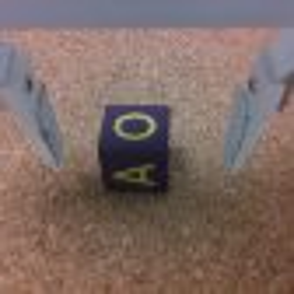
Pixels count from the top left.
Q1. Give me the width of the purple cube, please. Round it. Tell me briefly.
A1. About 0.03 m, judging by the image.

Q2. depth from camera for the purple cube
Round it. Answer in a sentence.
A2. I'd estimate 0.16 m.

